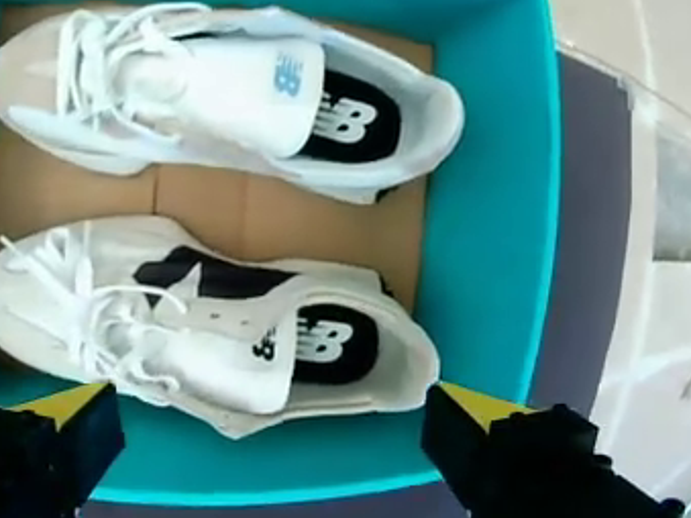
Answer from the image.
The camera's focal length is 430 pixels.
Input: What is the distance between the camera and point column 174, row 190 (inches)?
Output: Approximately 10.9 inches.
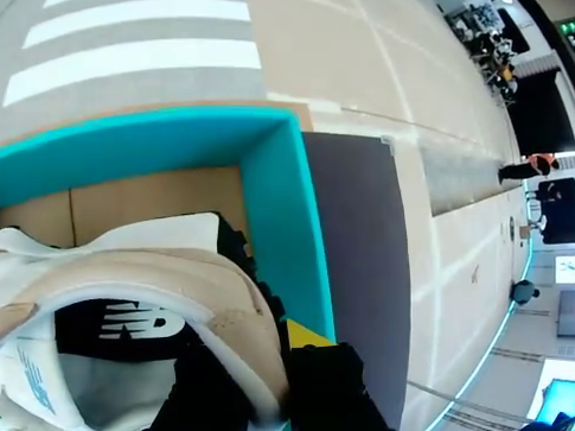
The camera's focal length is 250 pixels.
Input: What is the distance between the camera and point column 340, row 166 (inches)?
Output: Approximately 15.4 inches.
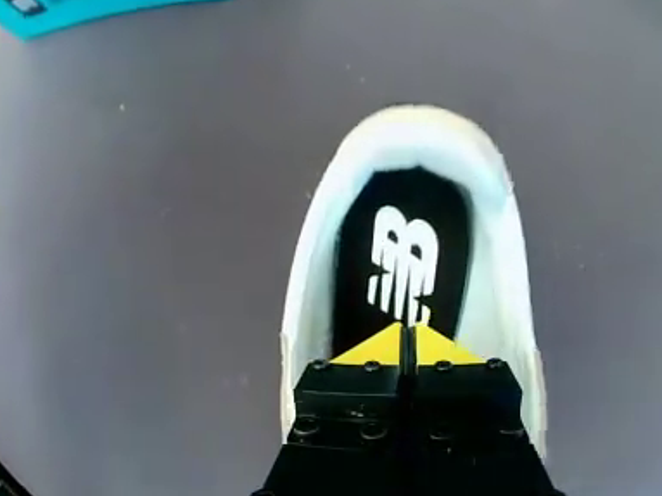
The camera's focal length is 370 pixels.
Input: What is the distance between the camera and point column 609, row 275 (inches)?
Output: Approximately 7.1 inches.
